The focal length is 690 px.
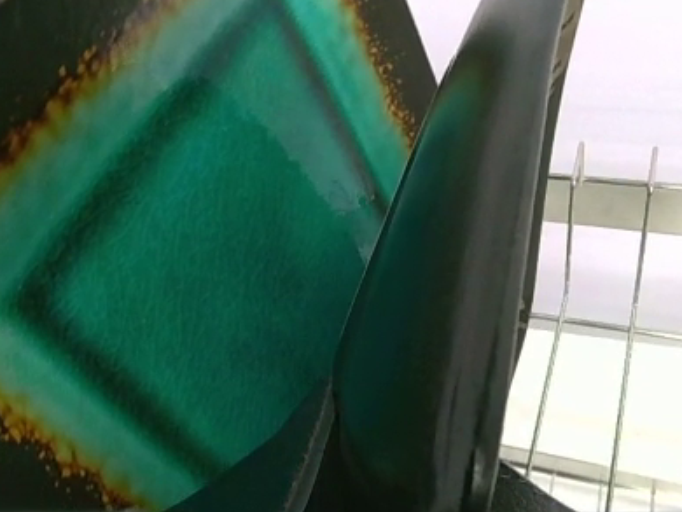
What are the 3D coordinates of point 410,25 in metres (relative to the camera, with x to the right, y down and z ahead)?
(0.024, -0.078, 0.238)

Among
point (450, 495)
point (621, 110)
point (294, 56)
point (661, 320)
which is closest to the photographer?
point (450, 495)

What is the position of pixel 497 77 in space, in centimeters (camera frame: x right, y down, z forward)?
(2.8, -3.2, 12.4)

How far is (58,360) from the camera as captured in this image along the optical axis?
0.131m

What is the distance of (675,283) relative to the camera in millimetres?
602

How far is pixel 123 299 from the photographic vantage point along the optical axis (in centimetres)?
14.6

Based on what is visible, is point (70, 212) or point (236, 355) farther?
point (236, 355)

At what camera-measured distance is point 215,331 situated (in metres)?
0.169

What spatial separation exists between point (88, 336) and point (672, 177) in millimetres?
487

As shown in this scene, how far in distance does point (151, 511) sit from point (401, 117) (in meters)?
0.155

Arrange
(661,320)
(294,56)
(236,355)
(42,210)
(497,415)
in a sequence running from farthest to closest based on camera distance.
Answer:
(661,320) → (294,56) → (236,355) → (42,210) → (497,415)

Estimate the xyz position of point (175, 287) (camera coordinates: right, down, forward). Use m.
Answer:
(-0.037, 0.007, 0.159)

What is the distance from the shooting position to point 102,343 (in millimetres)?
141

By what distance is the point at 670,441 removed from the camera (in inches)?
22.50

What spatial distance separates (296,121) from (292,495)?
136 mm

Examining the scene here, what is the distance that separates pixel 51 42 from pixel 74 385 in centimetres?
6.2

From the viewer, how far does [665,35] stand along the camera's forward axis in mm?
444

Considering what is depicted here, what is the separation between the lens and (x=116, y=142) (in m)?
0.146

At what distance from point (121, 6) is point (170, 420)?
0.086m

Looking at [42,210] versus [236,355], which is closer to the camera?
[42,210]

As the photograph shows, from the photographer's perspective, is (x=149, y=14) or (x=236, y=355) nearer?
(x=149, y=14)

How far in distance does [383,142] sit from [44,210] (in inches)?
5.25

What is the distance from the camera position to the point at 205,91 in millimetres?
170
